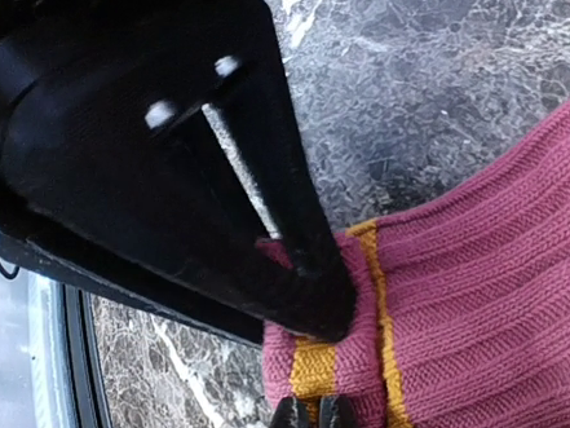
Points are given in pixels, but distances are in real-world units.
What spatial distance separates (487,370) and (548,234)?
31 mm

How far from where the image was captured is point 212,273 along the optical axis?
0.07 metres

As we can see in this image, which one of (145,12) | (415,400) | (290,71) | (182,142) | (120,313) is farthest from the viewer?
(120,313)

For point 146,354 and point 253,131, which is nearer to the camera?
point 253,131

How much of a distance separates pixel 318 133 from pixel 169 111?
0.08 metres

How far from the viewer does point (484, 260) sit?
90 mm

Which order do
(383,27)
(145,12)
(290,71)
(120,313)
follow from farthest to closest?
(120,313) → (290,71) → (383,27) → (145,12)

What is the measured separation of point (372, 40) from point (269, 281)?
0.09 meters

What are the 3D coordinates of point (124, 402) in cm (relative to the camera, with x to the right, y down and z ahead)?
(-7.7, 9.0, 18.9)

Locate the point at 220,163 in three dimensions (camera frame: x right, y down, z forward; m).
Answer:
(-0.017, -0.013, 0.114)

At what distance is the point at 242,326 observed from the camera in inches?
3.96

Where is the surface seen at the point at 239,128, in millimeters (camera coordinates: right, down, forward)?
(-10, -19, 97)

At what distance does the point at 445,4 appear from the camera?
0.385 feet

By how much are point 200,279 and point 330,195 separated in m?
0.06

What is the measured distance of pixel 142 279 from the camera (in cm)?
8.9

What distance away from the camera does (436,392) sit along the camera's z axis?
0.09m

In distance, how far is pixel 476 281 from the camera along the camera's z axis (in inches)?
3.52

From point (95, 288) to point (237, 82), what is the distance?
5.3 cm

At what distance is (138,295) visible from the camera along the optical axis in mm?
88

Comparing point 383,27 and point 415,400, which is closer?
point 415,400

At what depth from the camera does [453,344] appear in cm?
8.7

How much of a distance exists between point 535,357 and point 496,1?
0.306 feet

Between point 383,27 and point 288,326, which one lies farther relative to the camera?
point 383,27
